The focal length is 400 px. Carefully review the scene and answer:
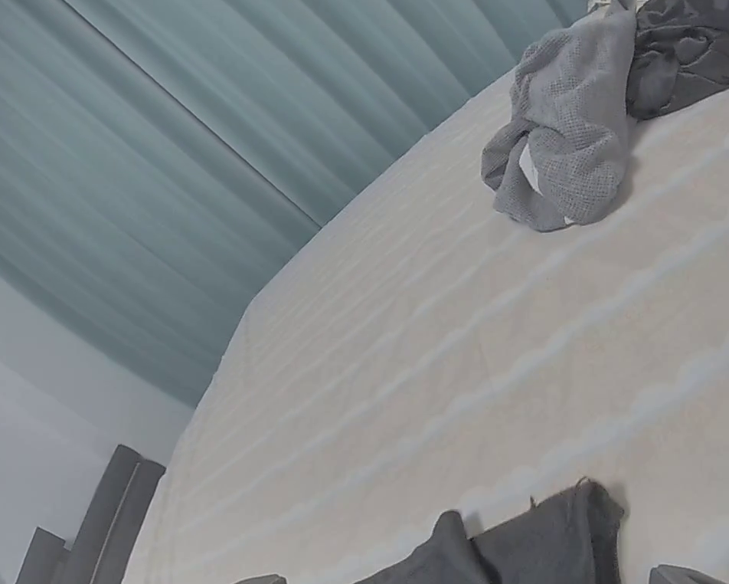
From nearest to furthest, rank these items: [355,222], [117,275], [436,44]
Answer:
[355,222] < [436,44] < [117,275]

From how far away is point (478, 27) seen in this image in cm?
125.2

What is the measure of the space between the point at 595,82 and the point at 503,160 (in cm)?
16.3

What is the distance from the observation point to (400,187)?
910mm

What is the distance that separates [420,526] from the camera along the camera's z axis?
0.215m

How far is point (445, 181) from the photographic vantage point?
0.671m

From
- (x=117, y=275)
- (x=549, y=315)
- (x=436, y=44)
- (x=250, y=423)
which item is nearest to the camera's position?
(x=549, y=315)

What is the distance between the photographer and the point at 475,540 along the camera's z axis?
16.8cm

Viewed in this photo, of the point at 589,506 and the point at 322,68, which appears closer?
the point at 589,506

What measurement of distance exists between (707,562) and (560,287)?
8.00 inches

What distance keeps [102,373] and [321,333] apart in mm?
2318

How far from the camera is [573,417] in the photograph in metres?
0.184

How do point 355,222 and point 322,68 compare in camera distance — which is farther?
point 322,68

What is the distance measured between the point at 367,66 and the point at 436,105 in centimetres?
27.9

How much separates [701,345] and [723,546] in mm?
100

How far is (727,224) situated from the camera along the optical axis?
0.587ft

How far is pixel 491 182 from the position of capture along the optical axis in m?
0.456

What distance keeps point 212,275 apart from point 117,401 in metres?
1.081

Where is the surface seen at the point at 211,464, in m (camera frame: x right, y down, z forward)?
(-0.284, 0.290, 0.663)

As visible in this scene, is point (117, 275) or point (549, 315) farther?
point (117, 275)

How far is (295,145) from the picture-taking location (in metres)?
1.587

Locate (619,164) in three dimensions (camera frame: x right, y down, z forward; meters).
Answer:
(0.195, -0.111, 0.275)

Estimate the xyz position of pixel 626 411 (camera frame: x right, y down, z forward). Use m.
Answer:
(0.128, 0.055, 0.160)
